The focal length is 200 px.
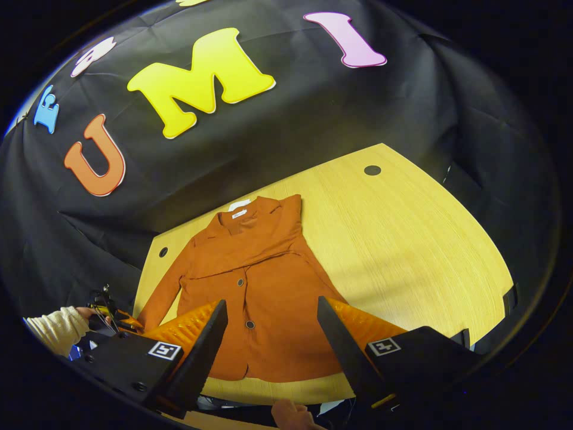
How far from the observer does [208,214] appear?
2.417 feet

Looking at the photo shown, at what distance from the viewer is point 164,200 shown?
1.998ft

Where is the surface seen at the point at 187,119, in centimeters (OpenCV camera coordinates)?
(-27.1, -30.6, 42.5)

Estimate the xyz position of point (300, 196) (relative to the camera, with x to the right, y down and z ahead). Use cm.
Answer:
(4.2, -6.3, 56.6)

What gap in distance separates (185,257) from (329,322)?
1.999 ft

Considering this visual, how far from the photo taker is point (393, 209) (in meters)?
0.44

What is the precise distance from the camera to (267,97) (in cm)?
43.7

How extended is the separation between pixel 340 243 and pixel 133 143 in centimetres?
68.4

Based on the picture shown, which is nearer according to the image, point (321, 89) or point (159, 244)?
point (321, 89)

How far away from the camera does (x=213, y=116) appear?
0.44 meters

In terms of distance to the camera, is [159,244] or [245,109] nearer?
[245,109]

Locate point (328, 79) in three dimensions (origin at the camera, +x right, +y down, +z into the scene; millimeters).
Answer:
(134, -452, 425)

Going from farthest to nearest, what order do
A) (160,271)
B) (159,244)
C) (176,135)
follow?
(159,244) > (160,271) > (176,135)

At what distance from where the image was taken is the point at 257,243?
19.52 inches

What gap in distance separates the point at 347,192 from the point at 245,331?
484mm

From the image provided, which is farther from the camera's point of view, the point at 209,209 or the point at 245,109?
the point at 209,209

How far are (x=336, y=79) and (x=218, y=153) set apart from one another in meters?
0.46

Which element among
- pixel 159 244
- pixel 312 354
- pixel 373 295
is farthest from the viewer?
pixel 159 244

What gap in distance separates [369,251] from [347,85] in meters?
0.55

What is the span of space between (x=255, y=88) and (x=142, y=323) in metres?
0.90

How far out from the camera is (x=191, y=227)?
72.5 centimetres

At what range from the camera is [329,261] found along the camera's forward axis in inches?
15.95

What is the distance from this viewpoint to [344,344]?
0.08 metres
